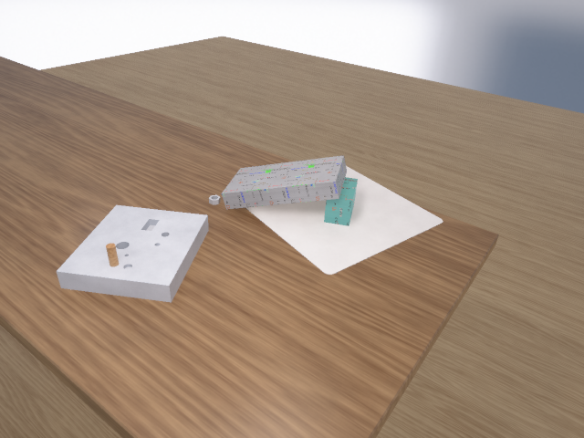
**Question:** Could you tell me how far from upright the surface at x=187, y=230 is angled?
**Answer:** 90°.

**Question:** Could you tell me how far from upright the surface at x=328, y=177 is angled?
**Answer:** 74°.

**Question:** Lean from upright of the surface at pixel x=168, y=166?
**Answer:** 90°.

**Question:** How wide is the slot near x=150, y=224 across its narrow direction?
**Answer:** 1.8cm.

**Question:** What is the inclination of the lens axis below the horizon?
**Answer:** 32°.

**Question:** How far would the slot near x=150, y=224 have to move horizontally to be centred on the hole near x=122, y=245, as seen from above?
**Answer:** 6.4cm.

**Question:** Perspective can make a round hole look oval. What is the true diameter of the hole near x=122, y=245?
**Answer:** 1.9cm.

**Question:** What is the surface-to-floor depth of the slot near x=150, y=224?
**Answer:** 1.2cm.

